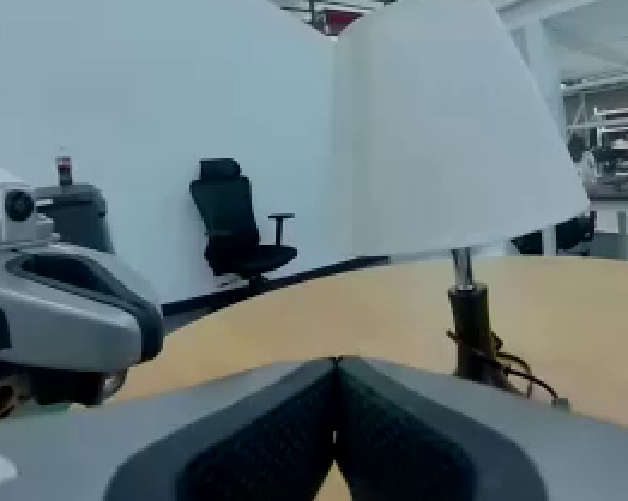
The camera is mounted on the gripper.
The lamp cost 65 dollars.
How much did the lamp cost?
65 dollars
So how far away from us is the surface at (566, 13) in this picture? Answer in a sentence.
The distance from the camera to the surface at (566, 13) is 243 centimeters.
Tell me how far it is between the surface at (607, 291) and the surface at (252, 130). Answer in a sentence.
A straight line from the surface at (607, 291) to the surface at (252, 130) would be 250 centimeters long.
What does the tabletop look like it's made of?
Light-coloured wood or wood laminate
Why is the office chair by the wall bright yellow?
It isn't yellow; it's black.
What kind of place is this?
It looks like an indoor workspace or lab with a table near a plain white wall.
is the camera less than 1000 centimeters away from the surface at (315, 5)
Yes or no?
Yes
When you look at this photo, can you tell me which of the two, the shade at pixel (451, 133) or the surface at (113, 116), is positioned farther away from the camera that took it? Answer in a sentence.
Out of the shade at pixel (451, 133) and the surface at (113, 116), the one further from the camera is the surface at (113, 116).
